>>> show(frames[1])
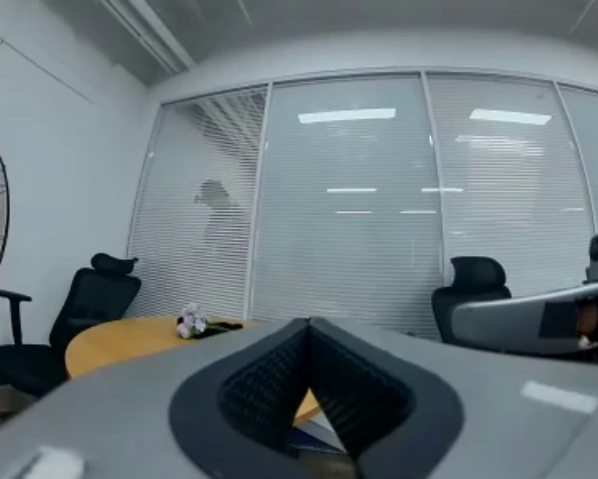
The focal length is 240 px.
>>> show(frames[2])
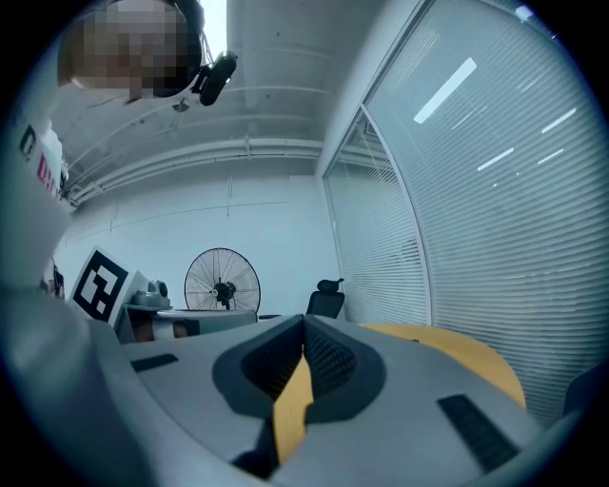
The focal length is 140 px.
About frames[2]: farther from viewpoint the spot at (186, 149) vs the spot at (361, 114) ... The spot at (186, 149)
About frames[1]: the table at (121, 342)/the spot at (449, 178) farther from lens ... The spot at (449, 178)
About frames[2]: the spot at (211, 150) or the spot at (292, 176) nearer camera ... The spot at (211, 150)
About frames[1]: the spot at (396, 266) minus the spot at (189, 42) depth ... -2.1 feet
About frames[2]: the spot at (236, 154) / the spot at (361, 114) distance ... 5.2 feet
